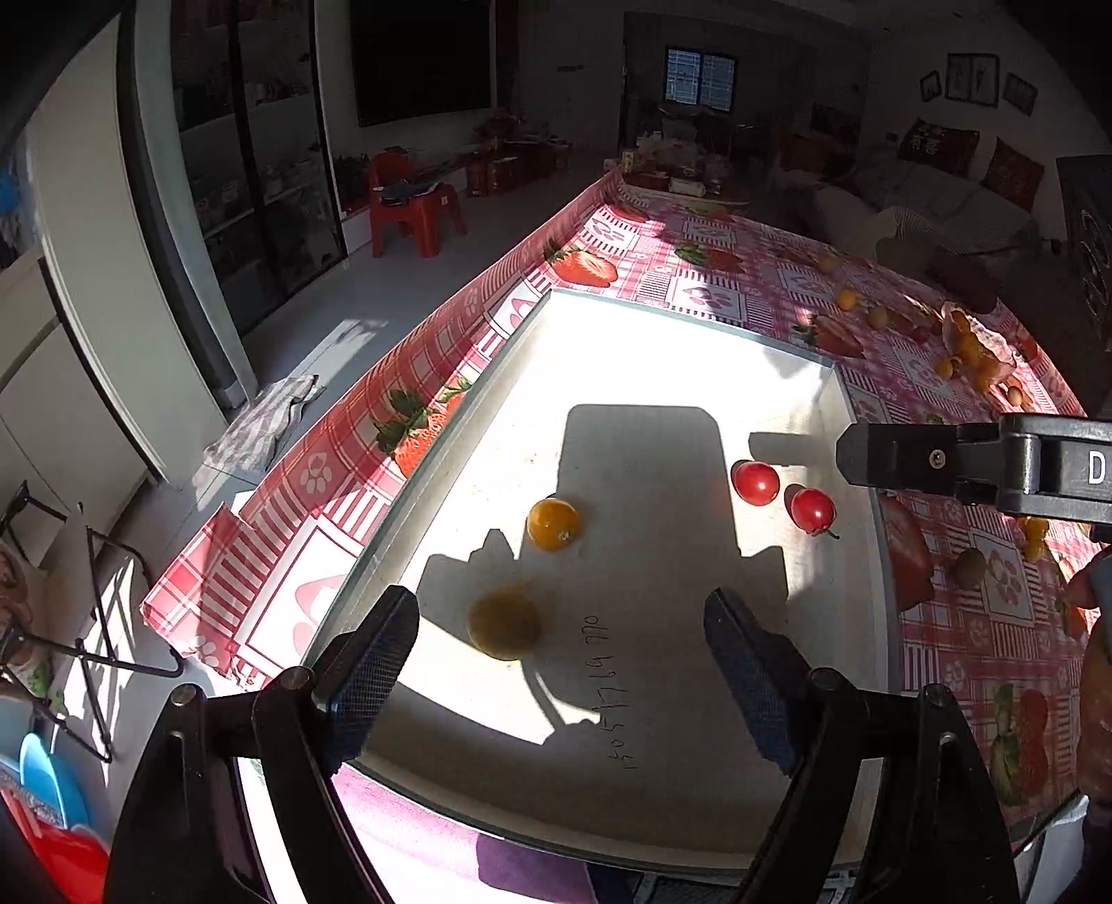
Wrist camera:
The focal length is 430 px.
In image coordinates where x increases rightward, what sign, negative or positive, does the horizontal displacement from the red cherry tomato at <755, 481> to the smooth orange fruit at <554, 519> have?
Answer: Negative
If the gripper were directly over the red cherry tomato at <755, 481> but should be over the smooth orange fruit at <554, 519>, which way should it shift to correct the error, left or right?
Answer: Left
